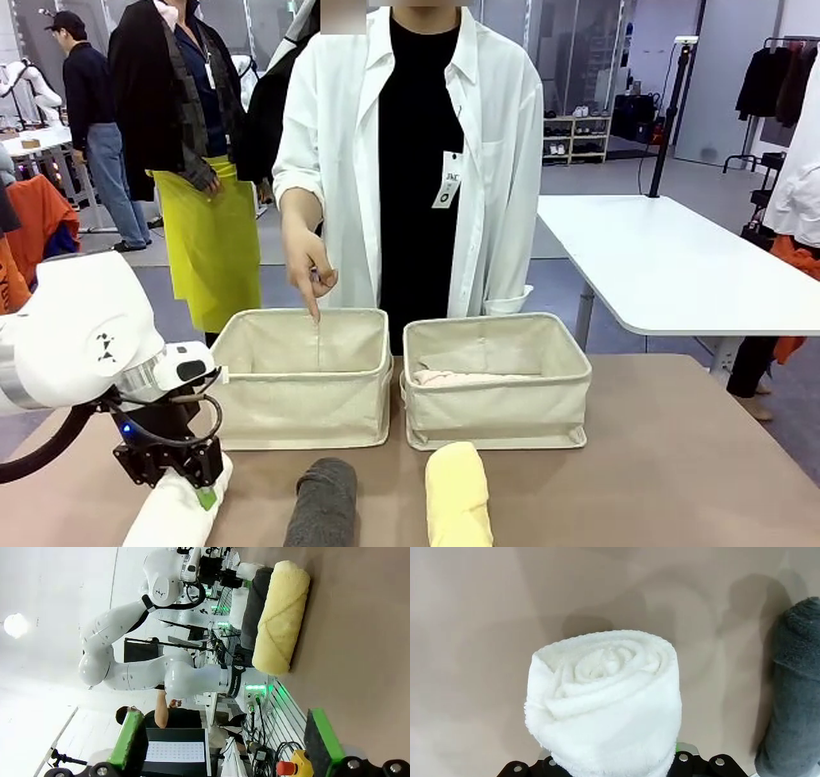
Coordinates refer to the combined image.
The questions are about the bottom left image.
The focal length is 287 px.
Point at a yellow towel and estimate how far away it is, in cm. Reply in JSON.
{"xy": [282, 615], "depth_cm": 54.4}
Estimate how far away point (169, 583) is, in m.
0.823
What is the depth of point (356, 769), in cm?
8.8
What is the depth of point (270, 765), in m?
0.947
